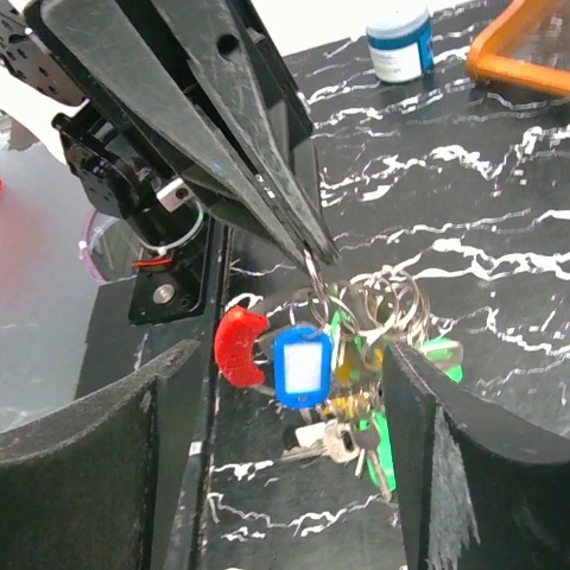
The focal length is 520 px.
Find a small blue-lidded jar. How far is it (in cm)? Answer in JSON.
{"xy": [398, 30], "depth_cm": 49.6}
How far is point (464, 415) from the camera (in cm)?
8.8
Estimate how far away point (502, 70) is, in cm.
46.6
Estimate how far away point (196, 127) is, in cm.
17.2
